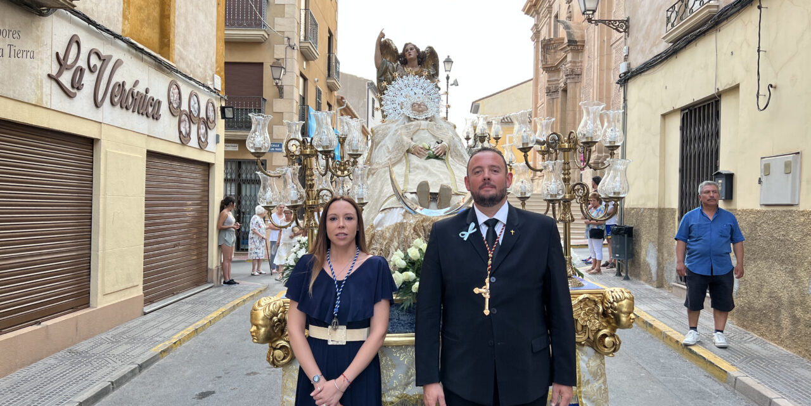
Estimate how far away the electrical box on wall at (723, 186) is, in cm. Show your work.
Endpoints: (723, 170), (723, 200)
Real size ≈ 38.4 cm
Size in the image = 200 − 170 = 30 px
Focal length ≈ 590 px
Depth = focal length × real size / size in the image = 590 × 38.4 / 30 = 755.2 cm
